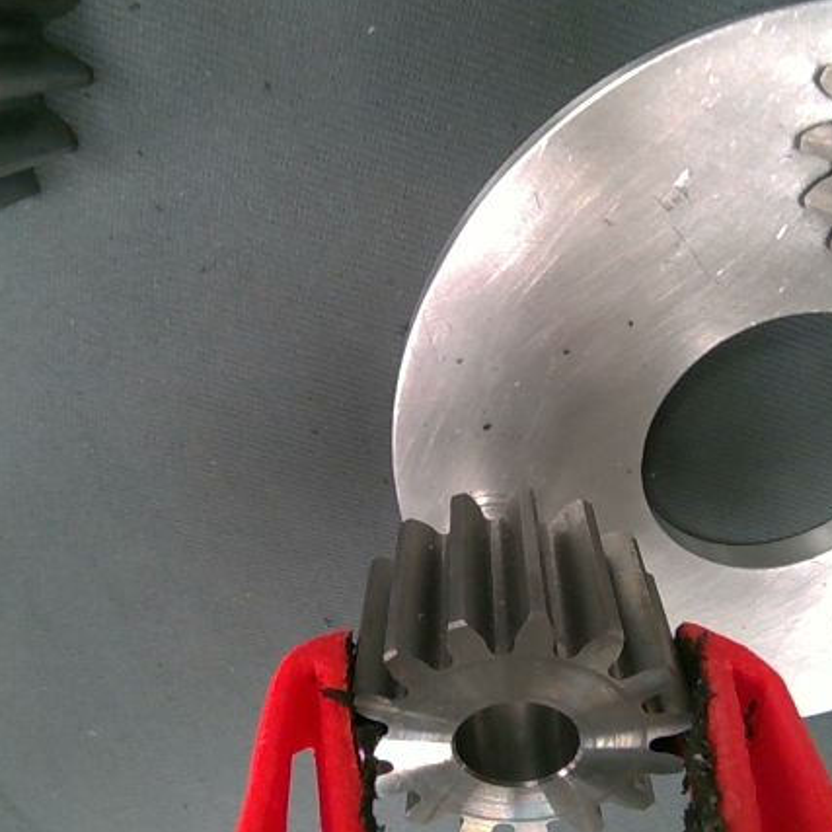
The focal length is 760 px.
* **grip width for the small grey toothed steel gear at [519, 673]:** 3.6 centimeters
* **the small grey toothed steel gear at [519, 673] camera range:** 8.2 centimeters
